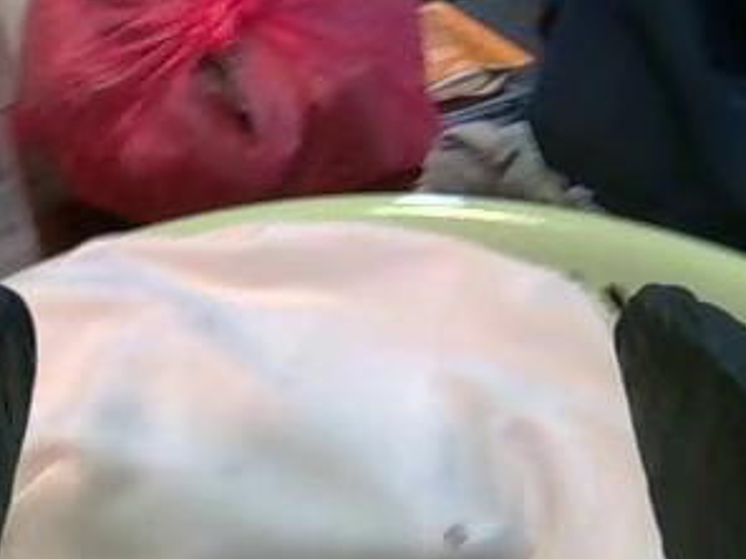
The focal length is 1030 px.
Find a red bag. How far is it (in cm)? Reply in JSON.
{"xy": [230, 61], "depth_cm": 36.2}
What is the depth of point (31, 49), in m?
0.379
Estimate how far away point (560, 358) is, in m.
0.204
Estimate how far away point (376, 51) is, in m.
0.392
